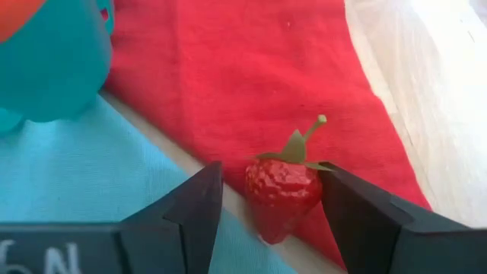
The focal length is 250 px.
the depth move for the strawberry at (283, 186) to reach the red cloth at (251, 69), relative to the camera, is farther
The vertical direction in the picture that takes the strawberry at (283, 186) to the red cloth at (251, 69) is up.
